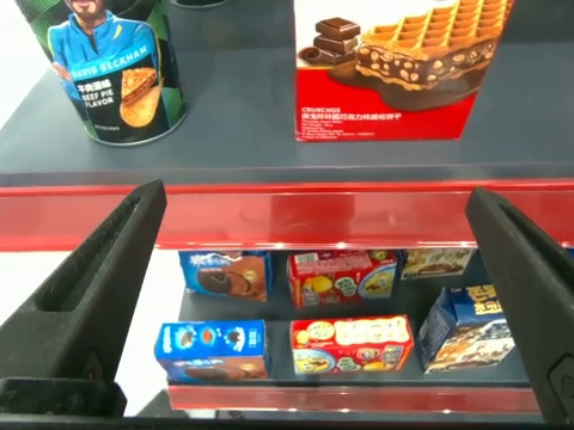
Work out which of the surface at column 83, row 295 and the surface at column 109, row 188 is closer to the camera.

the surface at column 83, row 295

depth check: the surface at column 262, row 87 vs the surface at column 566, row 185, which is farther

the surface at column 262, row 87

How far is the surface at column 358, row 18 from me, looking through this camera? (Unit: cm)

~17.7 cm

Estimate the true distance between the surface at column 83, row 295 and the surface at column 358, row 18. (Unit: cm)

~16.1 cm

